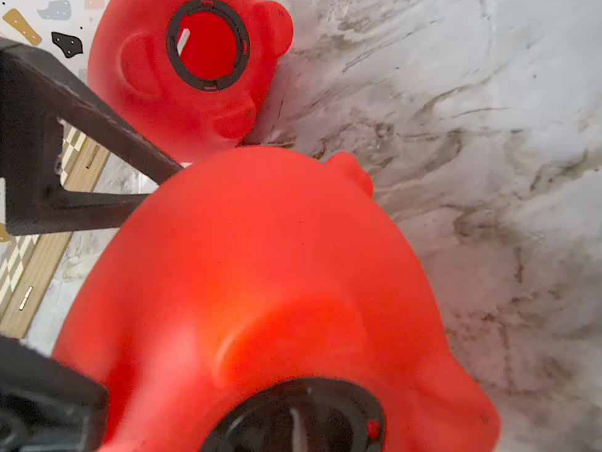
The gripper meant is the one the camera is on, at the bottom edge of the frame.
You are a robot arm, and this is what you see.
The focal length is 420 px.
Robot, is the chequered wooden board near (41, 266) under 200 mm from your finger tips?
No

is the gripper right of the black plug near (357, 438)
No

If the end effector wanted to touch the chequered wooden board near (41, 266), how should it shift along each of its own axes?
270 mm left / 177 mm down / 297 mm forward

